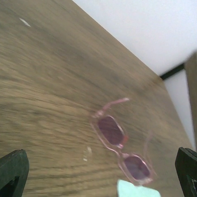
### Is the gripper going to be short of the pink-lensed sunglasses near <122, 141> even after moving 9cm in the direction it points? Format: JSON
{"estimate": true}

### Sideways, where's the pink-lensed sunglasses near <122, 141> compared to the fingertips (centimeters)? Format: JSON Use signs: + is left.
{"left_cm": -4.0}

